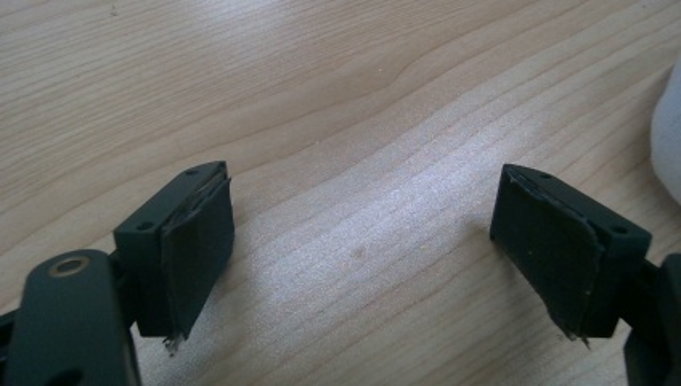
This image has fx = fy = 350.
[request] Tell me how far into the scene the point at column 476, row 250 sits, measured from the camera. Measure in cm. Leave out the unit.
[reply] 10.5
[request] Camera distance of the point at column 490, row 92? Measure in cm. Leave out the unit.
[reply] 12.9
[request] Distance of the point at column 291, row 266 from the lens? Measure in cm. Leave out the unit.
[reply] 10.2
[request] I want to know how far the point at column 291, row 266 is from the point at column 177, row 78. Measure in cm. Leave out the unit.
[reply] 8.3
